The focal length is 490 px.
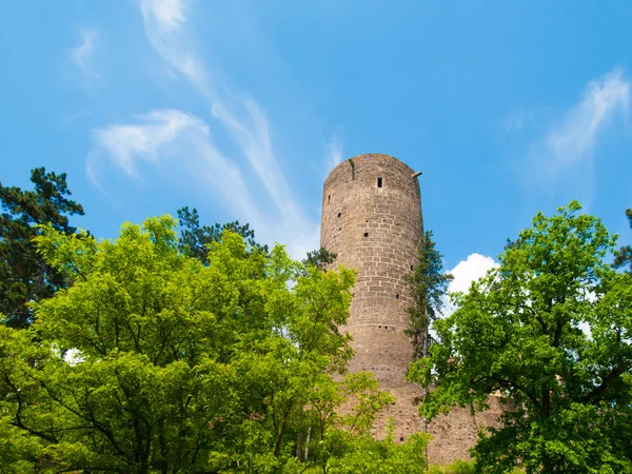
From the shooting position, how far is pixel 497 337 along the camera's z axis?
11781mm

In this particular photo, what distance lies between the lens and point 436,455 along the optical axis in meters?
18.5

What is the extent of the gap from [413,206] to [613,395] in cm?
1530

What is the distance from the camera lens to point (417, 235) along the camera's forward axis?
81.3ft

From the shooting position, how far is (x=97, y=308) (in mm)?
9234

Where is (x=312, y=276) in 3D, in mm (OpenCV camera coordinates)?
(-88, 940, 11664)

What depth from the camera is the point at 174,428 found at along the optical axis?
9617 millimetres

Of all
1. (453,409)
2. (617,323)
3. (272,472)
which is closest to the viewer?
(272,472)

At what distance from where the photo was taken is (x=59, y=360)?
9734 millimetres

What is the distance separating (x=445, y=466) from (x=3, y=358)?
1511 centimetres

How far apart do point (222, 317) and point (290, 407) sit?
2319 millimetres

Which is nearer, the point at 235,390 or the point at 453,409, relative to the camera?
the point at 235,390

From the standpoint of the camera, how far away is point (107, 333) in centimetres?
990

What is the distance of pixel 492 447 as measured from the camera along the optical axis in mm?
11570

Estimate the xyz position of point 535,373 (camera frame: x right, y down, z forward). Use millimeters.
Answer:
(4987, 3098, 11125)

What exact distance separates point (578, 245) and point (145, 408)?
10589mm

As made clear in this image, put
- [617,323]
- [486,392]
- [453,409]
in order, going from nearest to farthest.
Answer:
[617,323]
[486,392]
[453,409]

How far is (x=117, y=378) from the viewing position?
823cm

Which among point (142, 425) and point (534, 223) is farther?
point (534, 223)

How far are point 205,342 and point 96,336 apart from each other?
2.17 m

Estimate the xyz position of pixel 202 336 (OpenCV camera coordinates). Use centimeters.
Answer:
(-230, 202, 993)

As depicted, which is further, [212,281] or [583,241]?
[583,241]

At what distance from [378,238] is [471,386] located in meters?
11.7
